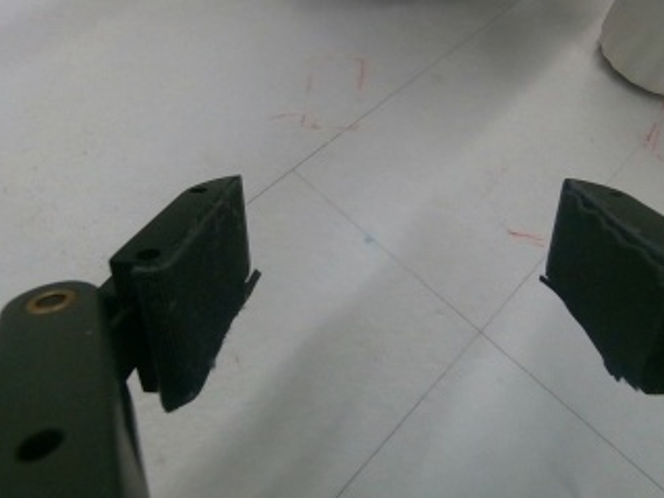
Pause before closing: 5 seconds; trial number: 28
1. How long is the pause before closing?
5 seconds
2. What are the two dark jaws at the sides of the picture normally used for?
They are normally used for gripping and picking up objects.
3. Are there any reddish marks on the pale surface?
Yes, several.
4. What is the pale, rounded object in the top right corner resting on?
It is resting on the whitish surface with thin lines drawn across it.
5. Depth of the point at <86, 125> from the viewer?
192 millimetres
